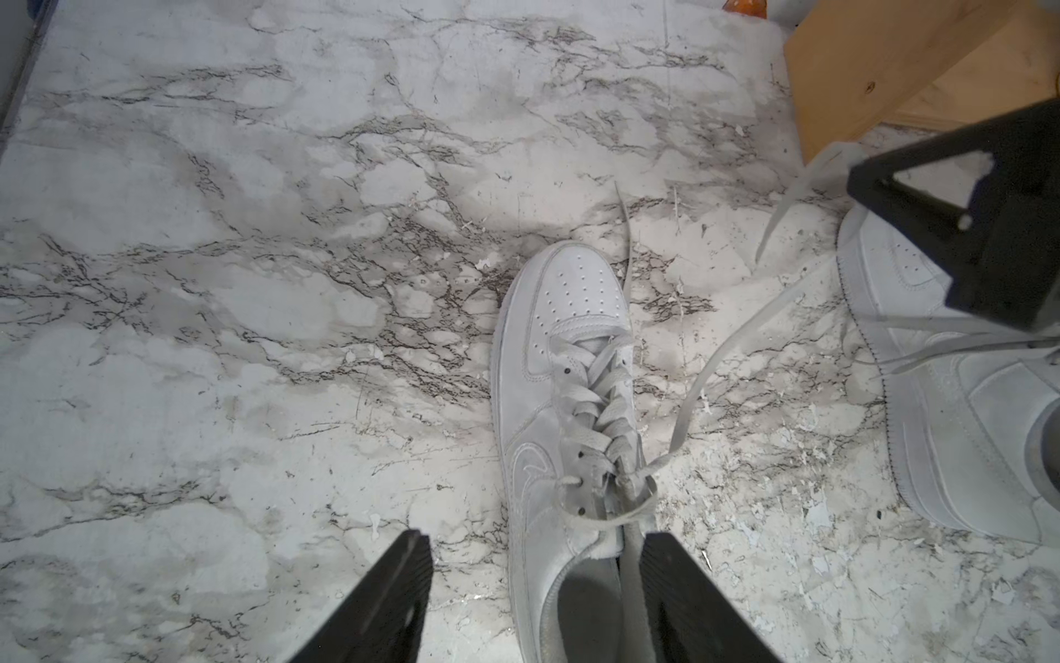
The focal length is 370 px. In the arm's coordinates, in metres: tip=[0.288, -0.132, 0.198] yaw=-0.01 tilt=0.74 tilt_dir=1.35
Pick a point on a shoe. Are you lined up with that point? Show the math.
Shoe: pixel (579, 487)
Going straight down, the gripper lands at: (487, 477)
Offset right in the image: about 0.044 m
Offset up in the image: about 0.002 m
Image right, in the arm's axes = (cos(yaw), sin(yaw)) = (cos(-0.01), sin(-0.01)) = (1.000, -0.010)
Image up, in the arm's axes = (-sin(yaw), cos(yaw)) = (0.010, 1.000)
Move = offset right * image right + offset up * image up = 0.044 * (1.000, -0.010) + 0.002 * (0.010, 1.000) = (0.044, 0.002) m
Goal = tip + move = (0.288, -0.132) + (0.044, 0.002) = (0.332, -0.130) m
Length of the move = sqrt(0.044^2 + 0.002^2) = 0.044 m
Lined up (within 0.02 m)? 0.044 >= 0.02, so no
